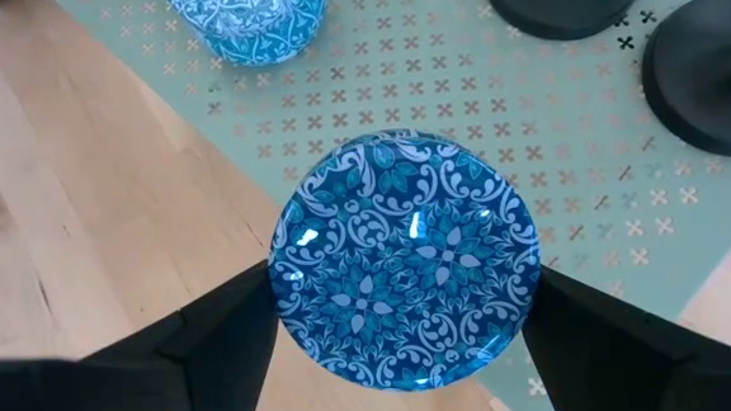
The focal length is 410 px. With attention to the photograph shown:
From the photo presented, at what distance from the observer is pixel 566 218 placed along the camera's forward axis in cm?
16.0

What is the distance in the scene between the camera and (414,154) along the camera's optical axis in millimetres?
83

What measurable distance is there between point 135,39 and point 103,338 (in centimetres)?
22.6

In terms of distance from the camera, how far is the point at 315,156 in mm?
176

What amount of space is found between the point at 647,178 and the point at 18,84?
1.533ft

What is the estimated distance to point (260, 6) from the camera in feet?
0.526

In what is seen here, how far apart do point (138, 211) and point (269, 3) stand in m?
0.232

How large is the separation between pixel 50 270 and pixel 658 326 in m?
0.390

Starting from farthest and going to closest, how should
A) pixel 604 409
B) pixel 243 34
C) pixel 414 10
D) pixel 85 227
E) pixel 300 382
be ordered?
pixel 85 227 > pixel 300 382 > pixel 414 10 > pixel 243 34 > pixel 604 409

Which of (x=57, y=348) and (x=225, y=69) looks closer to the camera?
(x=225, y=69)

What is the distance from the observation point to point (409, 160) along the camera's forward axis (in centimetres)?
8.3

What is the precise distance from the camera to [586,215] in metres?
0.160

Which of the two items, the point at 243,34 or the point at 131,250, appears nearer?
the point at 243,34

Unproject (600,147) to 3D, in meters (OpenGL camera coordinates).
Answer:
(0.094, 0.023, -0.165)

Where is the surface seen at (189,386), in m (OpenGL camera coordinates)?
(-0.026, -0.027, -0.060)

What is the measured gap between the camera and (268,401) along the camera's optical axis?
0.945 ft

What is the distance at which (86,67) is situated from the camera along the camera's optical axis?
0.354m
